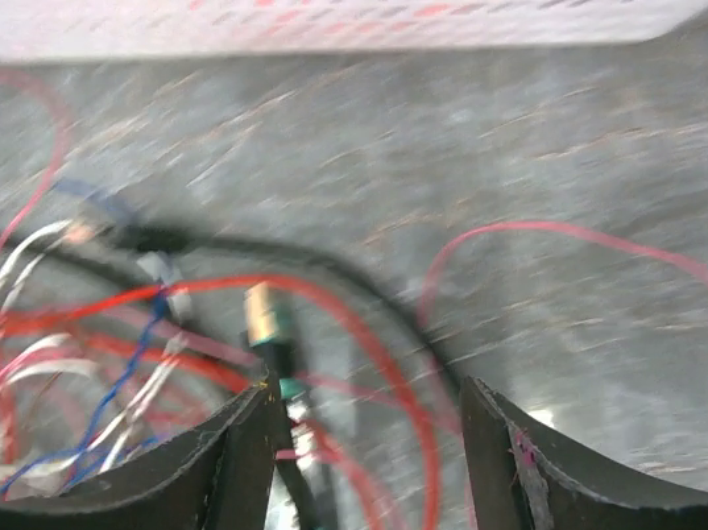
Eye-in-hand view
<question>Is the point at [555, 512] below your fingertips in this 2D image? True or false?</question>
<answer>True.</answer>
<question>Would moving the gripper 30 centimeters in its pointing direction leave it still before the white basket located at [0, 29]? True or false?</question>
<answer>False.</answer>
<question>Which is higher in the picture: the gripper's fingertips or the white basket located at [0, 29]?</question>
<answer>The white basket located at [0, 29].</answer>
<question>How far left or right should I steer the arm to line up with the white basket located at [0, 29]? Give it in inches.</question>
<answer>6.2 inches left.</answer>
